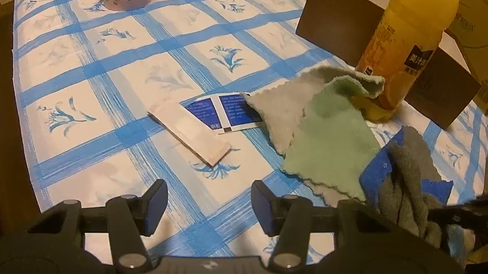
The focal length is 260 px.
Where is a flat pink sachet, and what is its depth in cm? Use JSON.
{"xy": [189, 132], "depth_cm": 26.1}
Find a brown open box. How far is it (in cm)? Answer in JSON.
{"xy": [352, 17], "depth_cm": 35.1}
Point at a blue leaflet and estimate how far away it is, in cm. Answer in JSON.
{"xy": [221, 111], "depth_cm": 28.7}
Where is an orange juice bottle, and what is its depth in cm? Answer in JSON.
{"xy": [412, 24], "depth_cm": 22.5}
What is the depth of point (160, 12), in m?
0.41
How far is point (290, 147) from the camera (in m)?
0.27
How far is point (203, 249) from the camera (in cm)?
19.3
